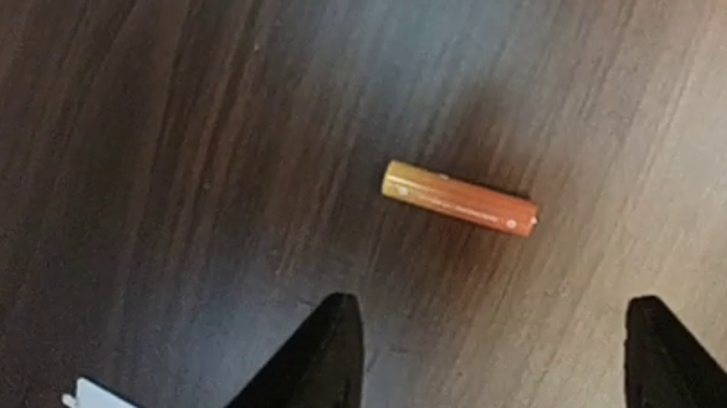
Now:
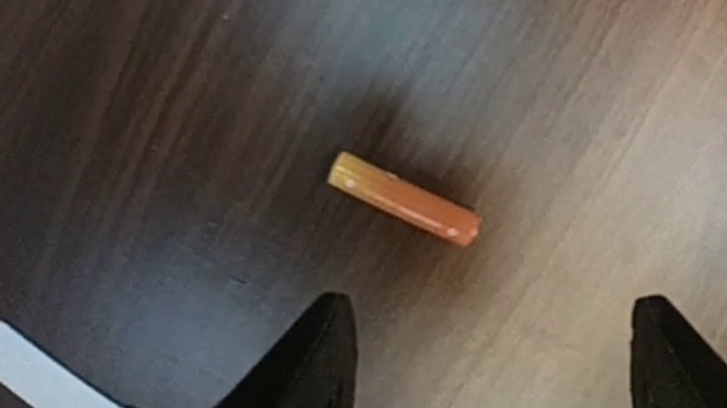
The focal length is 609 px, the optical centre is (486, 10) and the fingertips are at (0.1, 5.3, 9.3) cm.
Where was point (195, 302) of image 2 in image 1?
[268, 330]
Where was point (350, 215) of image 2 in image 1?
[409, 222]
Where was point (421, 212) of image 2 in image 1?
[477, 208]
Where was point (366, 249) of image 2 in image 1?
[429, 253]
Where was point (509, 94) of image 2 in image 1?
[547, 79]
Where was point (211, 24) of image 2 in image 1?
[244, 57]
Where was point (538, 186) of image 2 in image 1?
[590, 166]
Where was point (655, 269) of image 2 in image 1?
[719, 233]
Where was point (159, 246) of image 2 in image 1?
[226, 281]
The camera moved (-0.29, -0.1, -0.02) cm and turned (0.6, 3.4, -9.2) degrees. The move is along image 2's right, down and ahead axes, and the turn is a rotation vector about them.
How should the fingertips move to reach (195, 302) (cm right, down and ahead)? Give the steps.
In image 1: (268, 330)
Lens distortion: too large to triangulate
Estimated depth ≈ 15.4 cm
Right of the camera ≈ -8.7 cm
Down from the camera ≈ 8.7 cm
Offset = (right, down, depth) - fingertips = (-8.7, 8.7, 15.4) - (0.1, 5.3, 9.3) = (-8.8, 3.4, 6.1) cm
Between the fingers? no
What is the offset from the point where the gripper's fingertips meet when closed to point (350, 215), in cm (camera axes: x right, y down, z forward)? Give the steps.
In image 1: (409, 222)
Lens distortion: too large to triangulate
Estimated depth ≈ 16.5 cm
Right of the camera ≈ -3.9 cm
Down from the camera ≈ 5.9 cm
Offset = (right, down, depth) - fingertips = (-3.9, 5.9, 16.5) - (0.1, 5.3, 9.3) = (-4.0, 0.6, 7.2) cm
Between the fingers? no
